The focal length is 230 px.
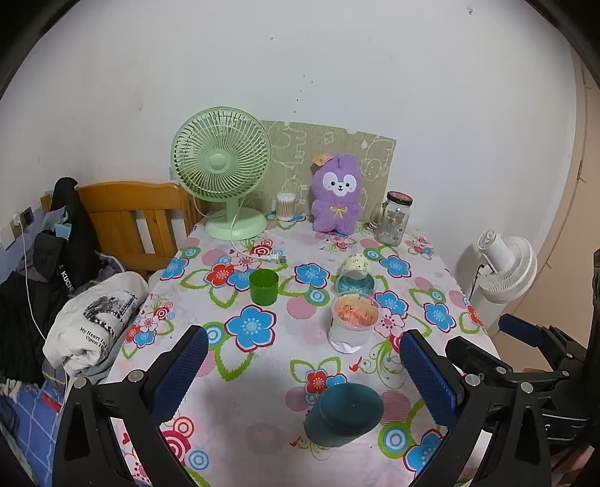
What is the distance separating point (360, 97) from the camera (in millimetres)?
508

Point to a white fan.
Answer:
(504,268)

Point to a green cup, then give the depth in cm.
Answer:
(263, 286), 42.1 cm

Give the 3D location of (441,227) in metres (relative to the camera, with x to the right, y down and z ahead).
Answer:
(0.526, -0.126, 0.748)

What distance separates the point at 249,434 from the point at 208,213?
0.64 m

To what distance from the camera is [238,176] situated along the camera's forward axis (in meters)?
0.44

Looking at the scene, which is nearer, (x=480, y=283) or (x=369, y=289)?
(x=369, y=289)

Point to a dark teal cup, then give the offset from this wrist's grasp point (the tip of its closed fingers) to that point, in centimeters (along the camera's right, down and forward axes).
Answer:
(343, 414), offset (3.6, 9.8, 3.4)

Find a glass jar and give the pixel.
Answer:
[394,217]

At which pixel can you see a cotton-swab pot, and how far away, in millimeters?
(286, 206), 654 millimeters

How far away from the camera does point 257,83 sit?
18.91 inches

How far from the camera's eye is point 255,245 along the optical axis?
558 mm

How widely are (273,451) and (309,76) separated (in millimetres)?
777

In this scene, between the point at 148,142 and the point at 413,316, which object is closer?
the point at 413,316

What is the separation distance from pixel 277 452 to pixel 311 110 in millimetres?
726

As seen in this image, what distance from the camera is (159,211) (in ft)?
2.13

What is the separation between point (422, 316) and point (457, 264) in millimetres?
631

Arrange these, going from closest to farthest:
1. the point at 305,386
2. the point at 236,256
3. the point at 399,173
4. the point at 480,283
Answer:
1. the point at 305,386
2. the point at 236,256
3. the point at 399,173
4. the point at 480,283

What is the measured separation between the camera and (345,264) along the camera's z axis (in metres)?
0.44

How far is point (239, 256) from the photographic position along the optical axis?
52.0 centimetres

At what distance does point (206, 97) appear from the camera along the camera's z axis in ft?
1.60

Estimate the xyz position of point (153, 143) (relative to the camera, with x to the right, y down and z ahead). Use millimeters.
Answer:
(-468, -371, 547)

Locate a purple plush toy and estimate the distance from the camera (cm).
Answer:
[338, 196], 58.7 cm
